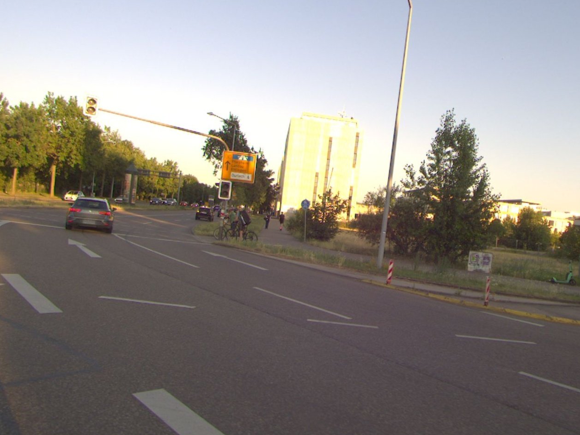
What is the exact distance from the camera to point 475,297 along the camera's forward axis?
12.7 meters

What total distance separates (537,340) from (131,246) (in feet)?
42.9

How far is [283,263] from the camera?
646 inches

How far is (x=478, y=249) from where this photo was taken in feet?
72.3

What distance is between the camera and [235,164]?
2515 cm

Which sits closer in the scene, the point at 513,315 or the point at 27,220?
the point at 513,315

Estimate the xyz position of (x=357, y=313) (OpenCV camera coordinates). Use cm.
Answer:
(126, 171, 836)

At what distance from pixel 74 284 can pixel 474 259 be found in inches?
739

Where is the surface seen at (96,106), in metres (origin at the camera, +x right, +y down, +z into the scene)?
(-9.46, -5.28, 24.26)

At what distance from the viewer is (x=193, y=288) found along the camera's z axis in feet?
30.2

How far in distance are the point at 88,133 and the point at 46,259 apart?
62.4 metres

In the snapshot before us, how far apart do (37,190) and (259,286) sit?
81469 millimetres

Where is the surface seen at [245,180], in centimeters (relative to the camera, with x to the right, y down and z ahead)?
(-230, -193, 2514)

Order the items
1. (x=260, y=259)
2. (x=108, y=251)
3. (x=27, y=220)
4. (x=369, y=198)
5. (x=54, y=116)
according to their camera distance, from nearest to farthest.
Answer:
(x=108, y=251) → (x=260, y=259) → (x=27, y=220) → (x=369, y=198) → (x=54, y=116)

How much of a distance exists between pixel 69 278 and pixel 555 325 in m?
9.94

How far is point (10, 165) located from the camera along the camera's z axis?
208ft

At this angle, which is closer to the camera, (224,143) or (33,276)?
(33,276)

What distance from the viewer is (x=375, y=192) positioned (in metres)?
25.8

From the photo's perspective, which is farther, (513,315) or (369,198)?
(369,198)

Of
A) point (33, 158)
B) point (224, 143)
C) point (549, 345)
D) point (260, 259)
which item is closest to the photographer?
point (549, 345)

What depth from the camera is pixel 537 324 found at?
9285 millimetres

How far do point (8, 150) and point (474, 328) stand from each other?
60510mm

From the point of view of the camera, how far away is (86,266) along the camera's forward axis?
10623mm
